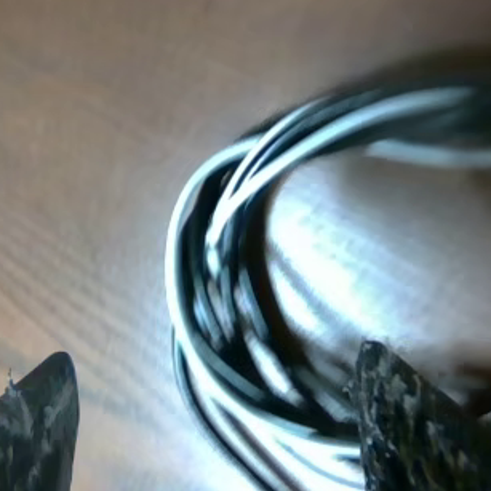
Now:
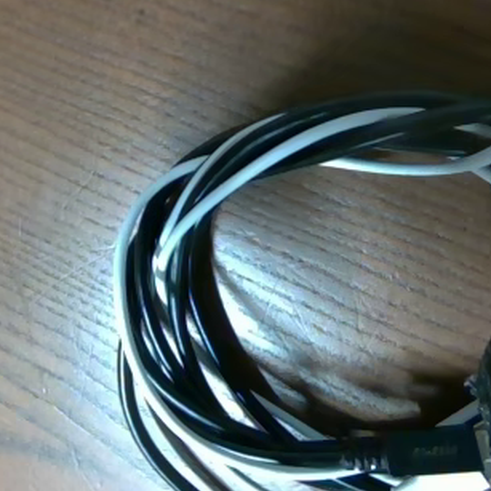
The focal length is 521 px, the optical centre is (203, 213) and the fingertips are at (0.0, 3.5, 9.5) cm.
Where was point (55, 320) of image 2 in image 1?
[123, 283]
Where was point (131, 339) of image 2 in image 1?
[183, 309]
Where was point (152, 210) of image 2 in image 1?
[208, 186]
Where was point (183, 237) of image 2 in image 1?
[233, 214]
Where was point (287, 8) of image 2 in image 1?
out of view
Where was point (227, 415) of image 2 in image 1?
[270, 386]
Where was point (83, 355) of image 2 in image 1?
[147, 318]
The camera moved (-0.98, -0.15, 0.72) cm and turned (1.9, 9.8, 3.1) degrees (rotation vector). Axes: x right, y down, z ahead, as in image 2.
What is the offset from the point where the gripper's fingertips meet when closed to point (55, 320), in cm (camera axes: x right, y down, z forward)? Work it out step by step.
Same point in image 1: (123, 283)
Lens distortion: small
With the camera's turn undone = (123, 283) rotated by (-1.9, -9.8, -3.1) degrees = (32, 311)
Disparity in x = 32 - 55 = -23 px
Pixels from centre = 32 - 203 = -171 px
Depth = (focal length × move right - pixels from centre × move ahead) / disparity = (521 × (-0.98) - (-171) × 0.72) / (-23) = (-510.58 - (-123.12)) / (-23) = -387.46 / (-23) = 16.8 cm
Right of the camera = (x - centre x) × depth / focal length = (55 - 203) × 16.8 / 521 = -4.8 cm
Down from the camera = (y - centre y) × depth / focal length = (320 - 213) × 16.8 / 521 = 3.5 cm
From the fingertips = (right, down, depth) - fingertips = (-4.8, 3.5, 16.8) - (0.0, 3.5, 9.5) = (-4.8, 0.0, 7.3) cm
Between the fingers? no
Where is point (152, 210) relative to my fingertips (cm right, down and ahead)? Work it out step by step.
Same point in image 1: (208, 186)
Lens distortion: small
With the camera's turn undone = (208, 186) rotated by (-1.9, -9.8, -3.1) degrees = (117, 205)
Disparity in x = 117 - 152 = -35 px
Pixels from centre = 117 - 203 = -86 px
Depth = (focal length × move right - pixels from centre × move ahead) / disparity = (521 × (-0.98) - (-86) × 0.72) / (-35) = (-510.58 - (-61.92)) / (-35) = -448.66 / (-35) = 12.8 cm
Right of the camera = (x - centre x) × depth / focal length = (152 - 203) × 12.8 / 521 = -1.3 cm
Down from the camera = (y - centre y) × depth / focal length = (210 - 213) × 12.8 / 521 = -0.1 cm
From the fingertips = (right, down, depth) - fingertips = (-1.3, -0.1, 12.8) - (0.0, 3.5, 9.5) = (-1.3, -3.6, 3.3) cm
Between the fingers? no
